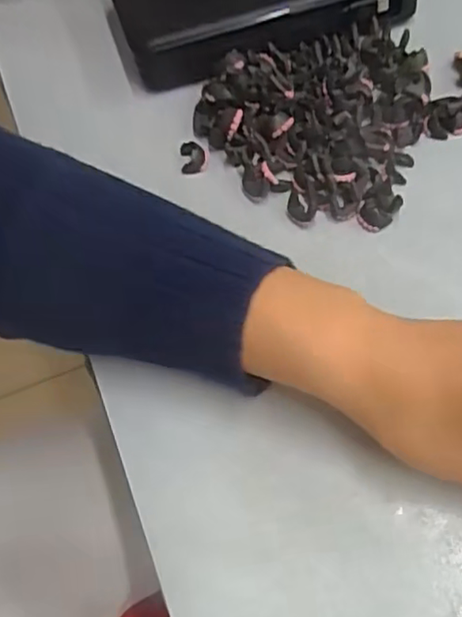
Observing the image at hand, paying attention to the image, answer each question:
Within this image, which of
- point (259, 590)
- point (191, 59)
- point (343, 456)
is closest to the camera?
point (259, 590)

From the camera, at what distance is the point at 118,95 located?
1.453 feet

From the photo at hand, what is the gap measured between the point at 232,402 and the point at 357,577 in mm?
95

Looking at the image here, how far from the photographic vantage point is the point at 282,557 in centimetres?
19.9

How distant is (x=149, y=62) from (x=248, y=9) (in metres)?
0.057

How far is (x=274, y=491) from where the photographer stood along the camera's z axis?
21.6cm

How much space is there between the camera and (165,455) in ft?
0.764

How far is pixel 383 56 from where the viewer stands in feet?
1.091

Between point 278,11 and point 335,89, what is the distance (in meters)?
0.049

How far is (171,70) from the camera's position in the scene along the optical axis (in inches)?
13.55

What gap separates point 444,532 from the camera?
0.621 ft

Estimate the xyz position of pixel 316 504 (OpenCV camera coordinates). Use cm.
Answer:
(3.4, 8.1, 20.9)

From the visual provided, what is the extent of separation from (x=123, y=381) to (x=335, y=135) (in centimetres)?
16.0

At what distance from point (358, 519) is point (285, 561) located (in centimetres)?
3.4

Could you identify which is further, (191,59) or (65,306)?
(191,59)

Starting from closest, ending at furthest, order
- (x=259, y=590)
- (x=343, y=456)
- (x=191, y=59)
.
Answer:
1. (x=259, y=590)
2. (x=343, y=456)
3. (x=191, y=59)

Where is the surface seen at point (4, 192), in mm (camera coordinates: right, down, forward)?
(-81, -35, 254)

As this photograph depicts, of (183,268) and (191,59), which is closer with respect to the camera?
(183,268)

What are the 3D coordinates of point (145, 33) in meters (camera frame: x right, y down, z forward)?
(-0.034, -0.123, 0.341)

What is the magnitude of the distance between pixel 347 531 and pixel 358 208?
0.524ft

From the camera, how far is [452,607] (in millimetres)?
173

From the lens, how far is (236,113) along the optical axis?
31.4 cm

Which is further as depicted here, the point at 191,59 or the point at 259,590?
the point at 191,59
